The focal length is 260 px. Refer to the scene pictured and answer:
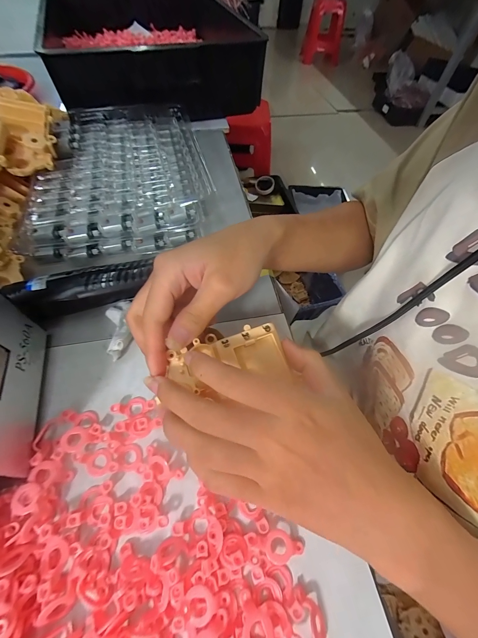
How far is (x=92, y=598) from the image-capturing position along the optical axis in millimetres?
150

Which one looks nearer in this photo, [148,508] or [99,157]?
[148,508]

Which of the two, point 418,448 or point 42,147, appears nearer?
point 418,448

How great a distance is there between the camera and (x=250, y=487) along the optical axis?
0.455 feet

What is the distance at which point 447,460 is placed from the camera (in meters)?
0.17

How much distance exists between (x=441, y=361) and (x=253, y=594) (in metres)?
0.19

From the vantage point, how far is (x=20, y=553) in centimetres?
15.9

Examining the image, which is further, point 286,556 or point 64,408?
point 64,408

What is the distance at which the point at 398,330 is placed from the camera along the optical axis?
21.0 cm

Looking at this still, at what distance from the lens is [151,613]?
149mm

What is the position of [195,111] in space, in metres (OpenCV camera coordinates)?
(-0.074, -0.354, 0.447)

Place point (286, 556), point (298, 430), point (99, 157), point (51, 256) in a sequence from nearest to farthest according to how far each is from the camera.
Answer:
point (298, 430) < point (286, 556) < point (51, 256) < point (99, 157)

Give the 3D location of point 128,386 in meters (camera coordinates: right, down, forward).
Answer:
(-0.095, 0.058, 0.225)

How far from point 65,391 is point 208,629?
0.608 feet

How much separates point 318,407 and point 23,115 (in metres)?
0.45

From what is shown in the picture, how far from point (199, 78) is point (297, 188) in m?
1.28

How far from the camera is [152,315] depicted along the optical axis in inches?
6.74

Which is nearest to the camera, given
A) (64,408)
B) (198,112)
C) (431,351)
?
(431,351)

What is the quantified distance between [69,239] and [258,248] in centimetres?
21.6

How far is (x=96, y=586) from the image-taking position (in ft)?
0.51

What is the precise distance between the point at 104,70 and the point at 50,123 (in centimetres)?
13.4

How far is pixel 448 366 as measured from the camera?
0.584 ft

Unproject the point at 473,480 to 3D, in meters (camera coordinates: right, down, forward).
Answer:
(0.142, 0.098, 0.159)
